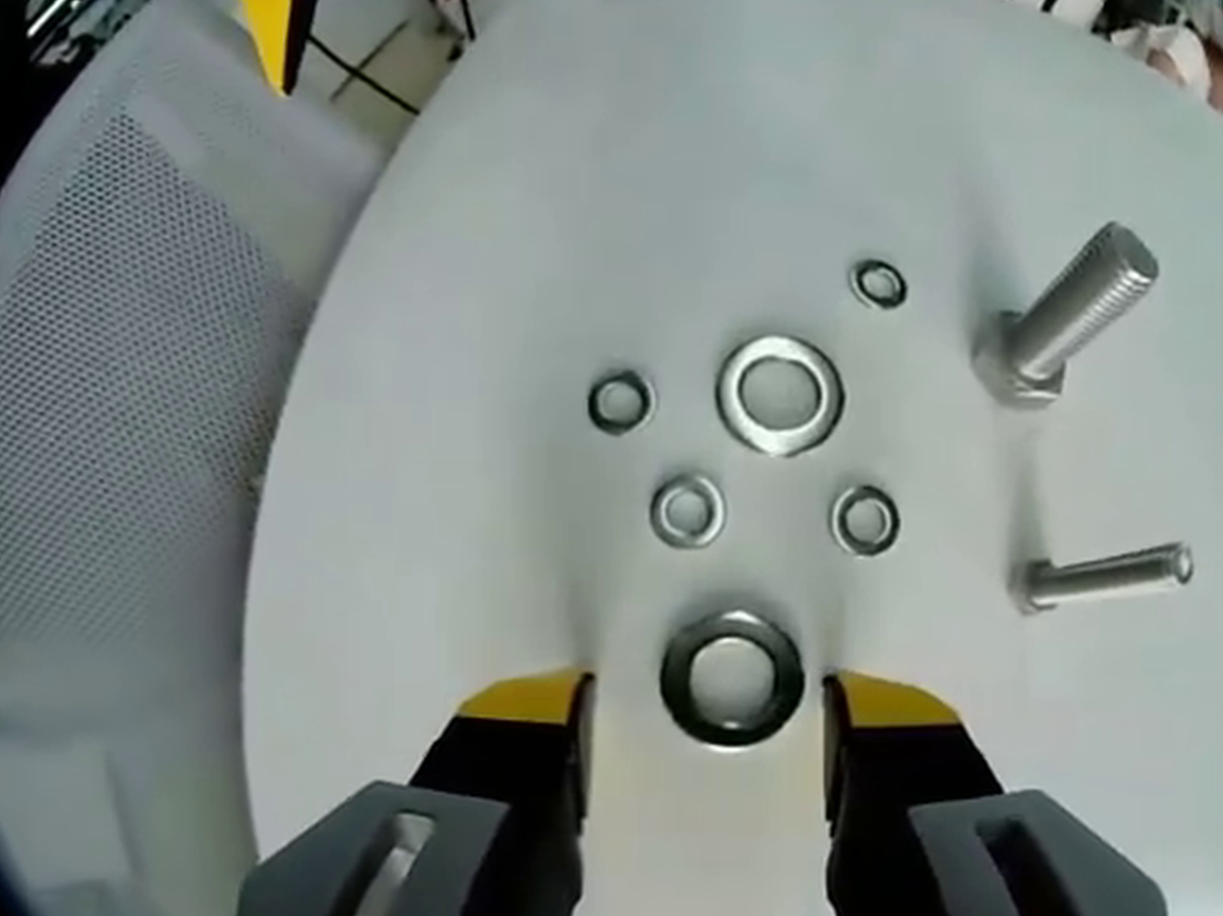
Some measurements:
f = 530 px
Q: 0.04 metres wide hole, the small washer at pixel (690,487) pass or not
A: Yes
